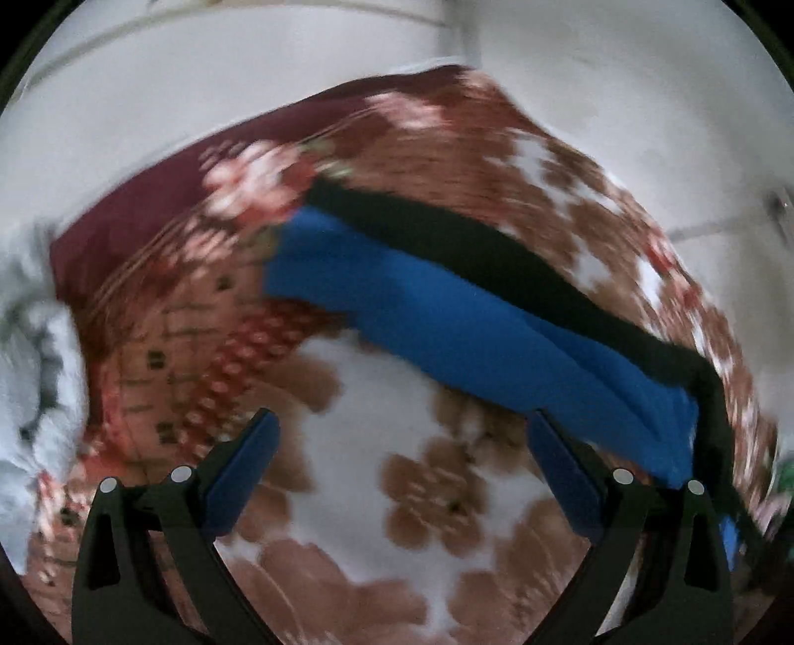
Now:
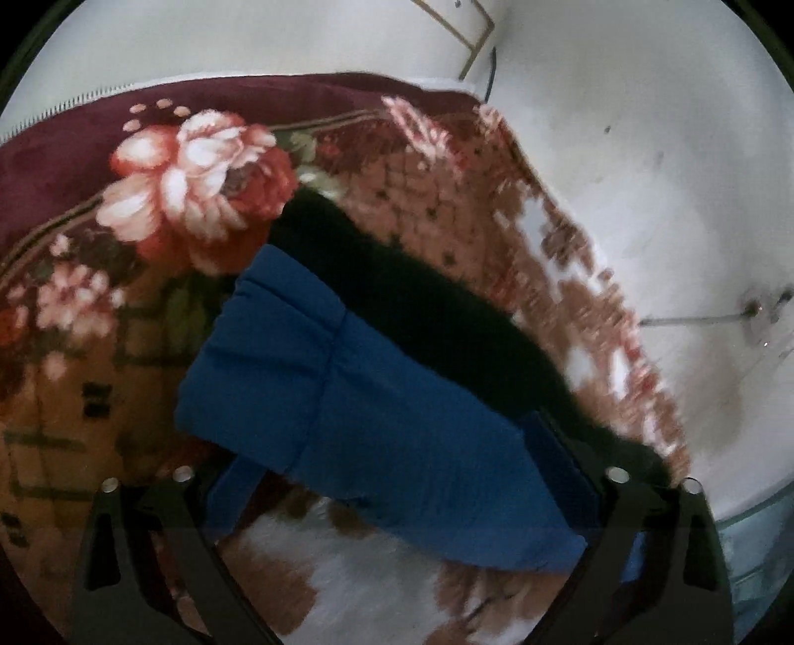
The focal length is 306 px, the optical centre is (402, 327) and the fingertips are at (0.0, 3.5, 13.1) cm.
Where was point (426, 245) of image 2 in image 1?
[417, 189]
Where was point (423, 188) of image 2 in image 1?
[415, 153]
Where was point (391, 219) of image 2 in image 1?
[389, 178]
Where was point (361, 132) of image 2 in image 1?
[358, 127]
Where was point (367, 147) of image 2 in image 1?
[365, 136]
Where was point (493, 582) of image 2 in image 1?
[493, 416]
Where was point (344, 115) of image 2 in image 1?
[342, 120]
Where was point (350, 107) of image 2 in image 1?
[344, 114]
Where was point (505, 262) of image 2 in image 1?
[497, 192]
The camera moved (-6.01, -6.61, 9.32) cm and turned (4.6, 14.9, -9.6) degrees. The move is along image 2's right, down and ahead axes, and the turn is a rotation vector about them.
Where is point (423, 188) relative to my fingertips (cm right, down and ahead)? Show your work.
Match in image 1: (415, 153)
Lens distortion: too large to triangulate
Estimated depth ≈ 25.4 cm
Right of the camera ≈ 1.9 cm
Down from the camera ≈ -12.5 cm
Offset = (right, down, depth) − fingertips = (1.9, -12.5, 25.4) − (0.0, 3.5, 13.1) = (1.9, -16.0, 12.3) cm
Between the fingers? no
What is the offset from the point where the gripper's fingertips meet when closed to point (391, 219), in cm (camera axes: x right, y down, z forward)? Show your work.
Match in image 1: (389, 178)
Lens distortion: small
Without the rotation = (389, 178) rotated by (-4.6, -14.9, 9.6) degrees = (332, 196)
Disparity in x = 332 − 391 = -59 px
Pixels from centre = 332 − 402 = -70 px
Depth = (focal length × move right − pixels from centre × move ahead) ÷ disparity = (306 × (-6.01) − (-70) × 9.32) ÷ (-59) = (-1839.06 − (-652.4)) ÷ (-59) = -1186.66 ÷ (-59) = 20.1 cm
Right of the camera ≈ -0.8 cm
Down from the camera ≈ -7.5 cm
Offset = (right, down, depth) − fingertips = (-0.8, -7.5, 20.1) − (0.0, 3.5, 13.1) = (-0.8, -11.0, 7.0) cm
Between the fingers? no
